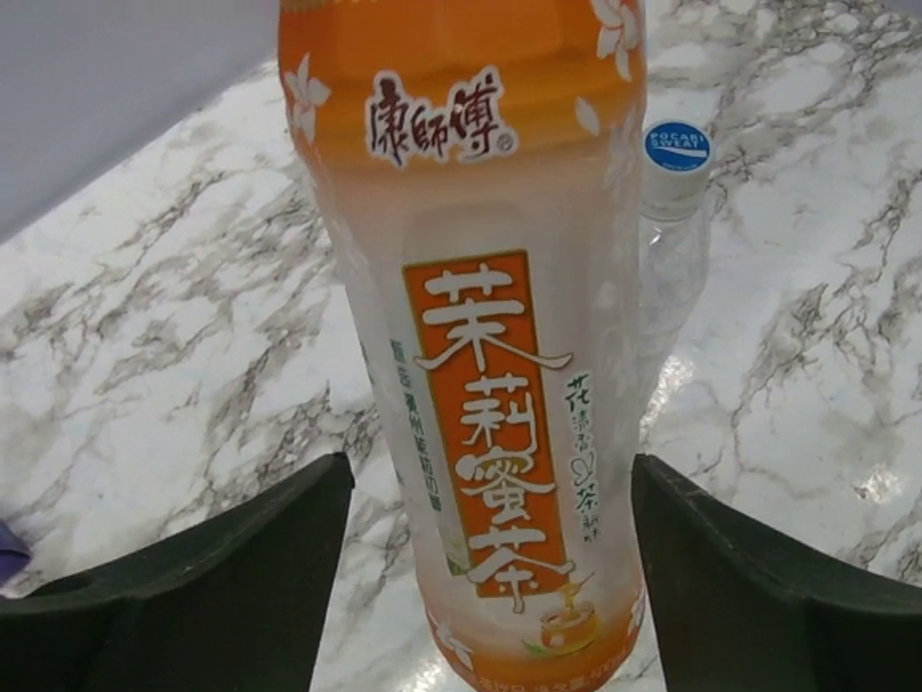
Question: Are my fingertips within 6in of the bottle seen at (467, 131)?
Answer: yes

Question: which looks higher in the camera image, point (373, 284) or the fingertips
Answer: point (373, 284)

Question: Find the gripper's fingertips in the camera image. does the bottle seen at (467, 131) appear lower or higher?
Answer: higher

